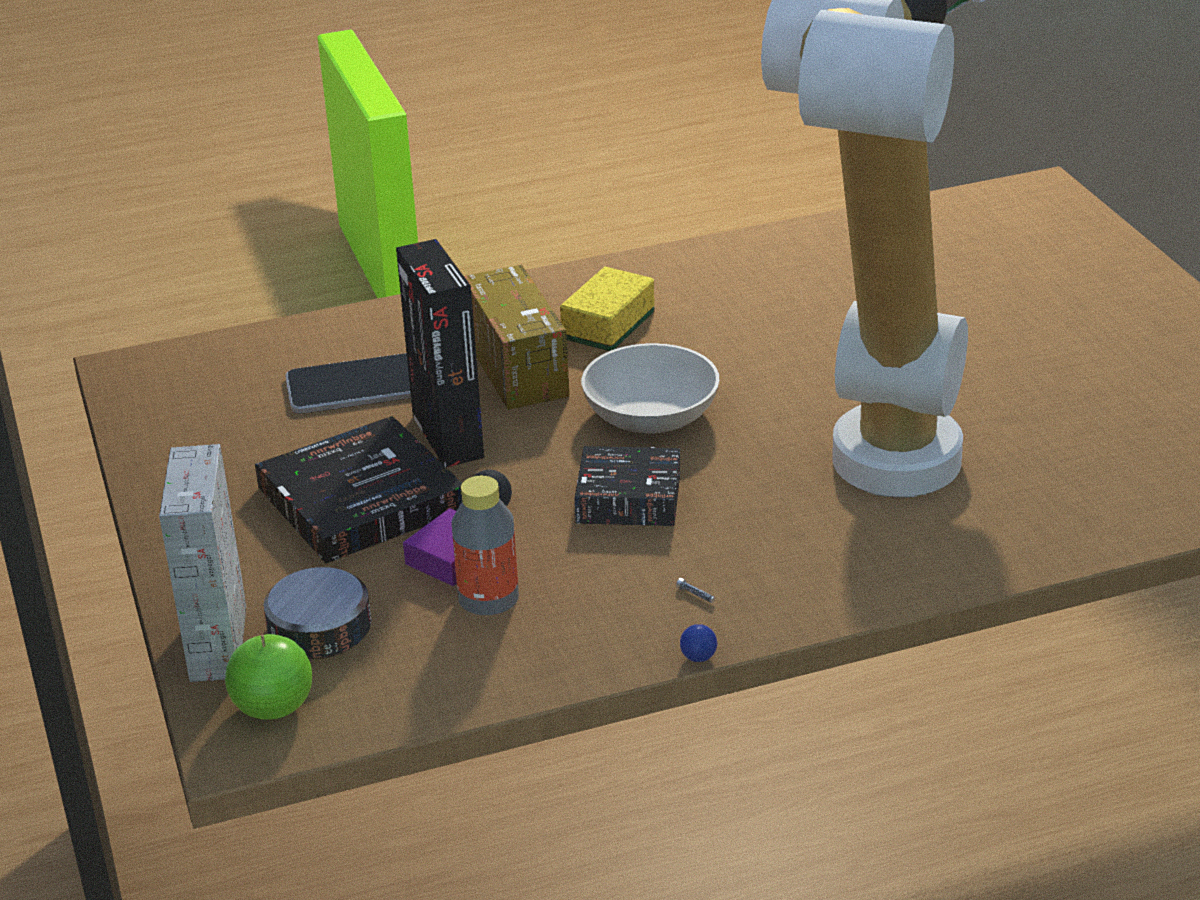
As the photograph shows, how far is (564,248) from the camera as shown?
11.649 feet

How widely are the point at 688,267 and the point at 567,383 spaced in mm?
279

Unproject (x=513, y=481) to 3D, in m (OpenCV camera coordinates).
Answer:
(-0.078, 0.028, 1.913)

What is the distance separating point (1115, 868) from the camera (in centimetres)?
231.9

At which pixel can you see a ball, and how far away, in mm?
(698, 643), 1673 mm

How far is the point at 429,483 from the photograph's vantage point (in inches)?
73.48

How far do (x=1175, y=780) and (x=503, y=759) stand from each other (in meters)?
0.777

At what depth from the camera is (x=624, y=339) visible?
6.928 feet

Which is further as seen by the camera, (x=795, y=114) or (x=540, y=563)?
(x=795, y=114)

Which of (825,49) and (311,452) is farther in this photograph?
(311,452)

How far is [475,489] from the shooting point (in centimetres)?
170.7

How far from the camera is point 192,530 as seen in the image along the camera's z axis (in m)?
1.612

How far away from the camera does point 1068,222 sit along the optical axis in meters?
2.287

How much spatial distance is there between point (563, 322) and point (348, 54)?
141.2cm

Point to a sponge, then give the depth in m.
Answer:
[608,308], 2.089 m

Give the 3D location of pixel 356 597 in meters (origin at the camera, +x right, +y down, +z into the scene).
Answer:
(-0.198, 0.120, 1.721)

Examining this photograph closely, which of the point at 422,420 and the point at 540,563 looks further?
the point at 422,420

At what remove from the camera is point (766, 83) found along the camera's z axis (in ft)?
5.720

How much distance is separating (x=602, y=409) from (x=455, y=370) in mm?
146
